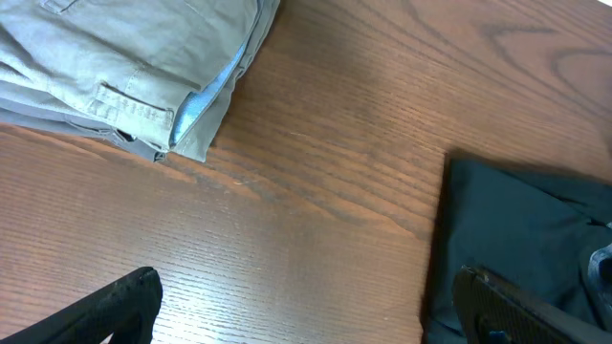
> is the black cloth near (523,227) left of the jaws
no
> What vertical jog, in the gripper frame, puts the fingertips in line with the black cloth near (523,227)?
You'd move 0.115 metres down.
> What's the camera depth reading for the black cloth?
The black cloth sits about 0.310 metres away.
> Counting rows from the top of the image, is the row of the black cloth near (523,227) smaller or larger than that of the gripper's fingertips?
The row number is smaller for the black cloth near (523,227).
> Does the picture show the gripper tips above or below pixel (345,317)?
The gripper tips appear above pixel (345,317) in the picture.
